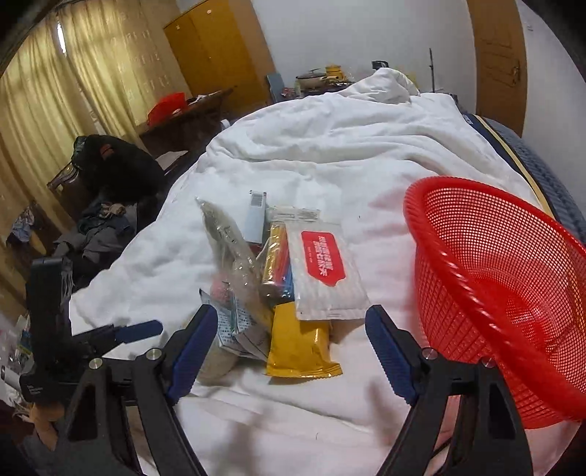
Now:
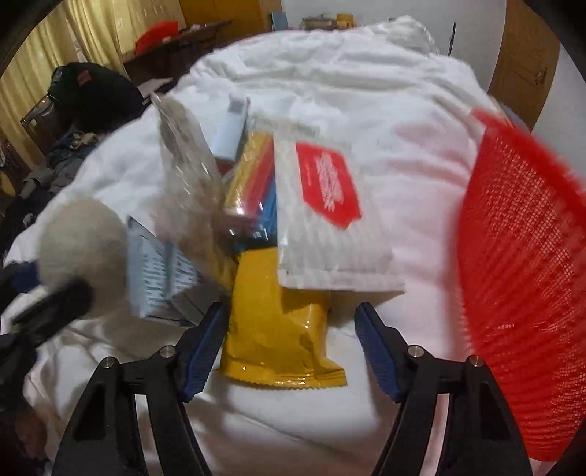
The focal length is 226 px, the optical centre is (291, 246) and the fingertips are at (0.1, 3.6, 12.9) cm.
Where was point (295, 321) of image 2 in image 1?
[308, 339]
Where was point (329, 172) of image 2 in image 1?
[323, 251]
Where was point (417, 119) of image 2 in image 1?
[391, 187]
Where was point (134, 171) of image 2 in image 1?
[187, 253]
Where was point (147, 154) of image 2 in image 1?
[196, 241]
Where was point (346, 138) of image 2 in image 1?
[337, 216]
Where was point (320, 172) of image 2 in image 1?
[317, 252]
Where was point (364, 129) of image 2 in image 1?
[351, 204]
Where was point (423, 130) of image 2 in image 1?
[396, 195]
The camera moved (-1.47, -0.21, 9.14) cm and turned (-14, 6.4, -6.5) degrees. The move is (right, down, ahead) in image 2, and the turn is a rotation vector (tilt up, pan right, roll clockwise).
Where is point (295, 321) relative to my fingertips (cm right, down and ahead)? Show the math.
Match in image 1: (308, 339)
Lens distortion: too large to triangulate
Depth by eye ≈ 9.8 cm
Right of the camera = (x − centre x) × depth / focal length = (295 − 291) × 9.8 / 226 = 0.2 cm
Down from the camera = (y − centre y) × depth / focal length = (321 − 246) × 9.8 / 226 = 3.3 cm
From the fingertips = (right, down, depth) − fingertips = (0.2, 3.3, 9.8) − (0.1, 3.6, 12.9) = (0.1, -0.3, -3.1) cm
If I closed now, would that point be between the fingertips? maybe
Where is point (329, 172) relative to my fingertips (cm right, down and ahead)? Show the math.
Match in image 1: (323, 251)
Lens distortion: small
With the camera's turn undone = (323, 251) rotated by (14, -6.4, 6.5) degrees = (300, 197)
Disparity in x = 300 − 329 = -29 px
Pixels from centre = 300 − 291 = 9 px
Depth = (focal length × move right − pixels from centre × move ahead) / disparity = (226 × (-1.47) − 9 × 9.14) / (-29) = (-332.22 − 82.26) / (-29) = -414.48 / (-29) = 14.3 cm
Right of the camera ≈ 2.5 cm
Down from the camera ≈ -4.9 cm
From the fingertips = (right, down, depth) − fingertips = (2.5, -4.9, 14.3) − (0.1, 3.6, 12.9) = (2.4, -8.5, 1.4) cm
If I closed now, would that point be between the fingertips? no
